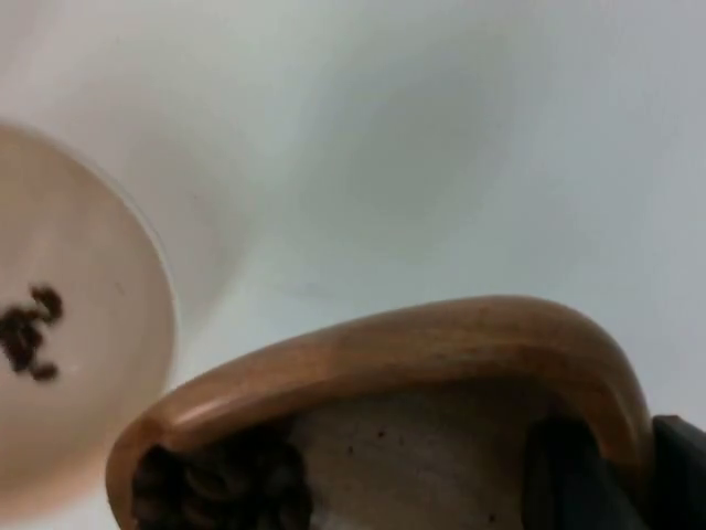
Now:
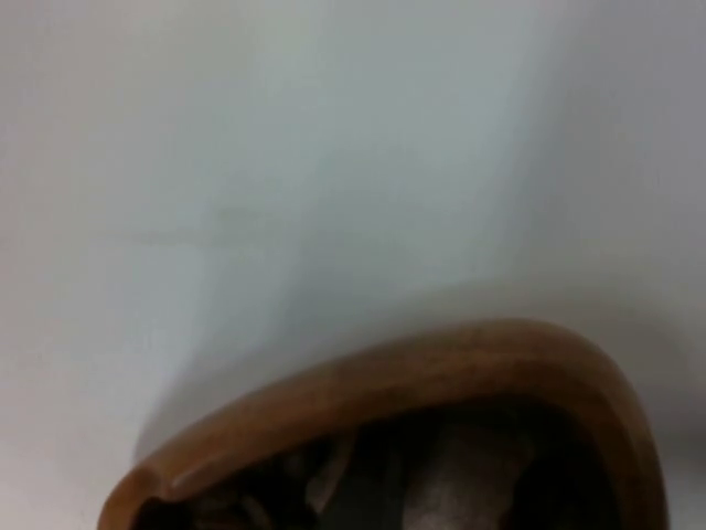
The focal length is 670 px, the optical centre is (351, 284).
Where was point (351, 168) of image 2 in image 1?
[372, 277]
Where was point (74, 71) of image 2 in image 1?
[276, 218]
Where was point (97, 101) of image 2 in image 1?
[282, 230]
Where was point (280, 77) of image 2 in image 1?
[353, 238]
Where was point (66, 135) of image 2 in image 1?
[267, 240]
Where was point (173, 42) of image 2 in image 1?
[317, 217]
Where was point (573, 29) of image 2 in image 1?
[459, 247]
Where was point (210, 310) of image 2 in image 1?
[306, 318]
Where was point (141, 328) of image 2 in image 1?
[277, 320]
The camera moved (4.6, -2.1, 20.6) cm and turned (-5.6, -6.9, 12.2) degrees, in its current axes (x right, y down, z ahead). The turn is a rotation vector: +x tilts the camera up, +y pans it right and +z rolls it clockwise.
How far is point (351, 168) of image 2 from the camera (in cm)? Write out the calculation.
In image 1: (372, 277)
Lens distortion: small
Without the rotation = (372, 277) rotated by (5.6, 6.9, -12.2) degrees = (444, 198)
Disparity in x = 444 - 351 = 93 px
Pixels from centre = 444 - 351 = 93 px
Depth = (focal length * move right - pixels from centre * move ahead) / disparity = (670 * 4.6 - 93 * 20.6) / 93 = (3082 - 1915.8) / 93 = 1166.2 / 93 = 12.5 cm
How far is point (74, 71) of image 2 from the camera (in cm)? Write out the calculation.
In image 1: (276, 218)
Lens distortion: small
Without the rotation = (276, 218) rotated by (5.6, 6.9, -12.2) degrees = (337, 161)
Disparity in x = 337 - 74 = 263 px
Pixels from centre = 337 - 351 = -14 px
Depth = (focal length * move right - pixels from centre * move ahead) / disparity = (670 * 4.6 - (-14) * 20.6) / 263 = (3082 - (-288.4)) / 263 = 3370.4 / 263 = 12.8 cm
